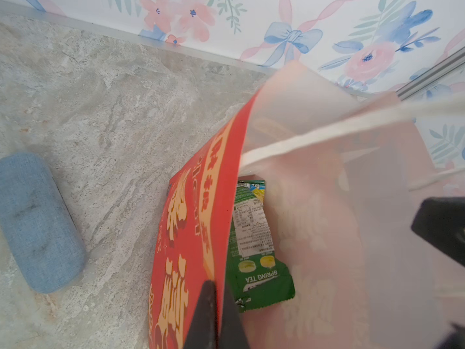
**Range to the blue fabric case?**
244 mm.

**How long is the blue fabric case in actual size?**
158 mm.

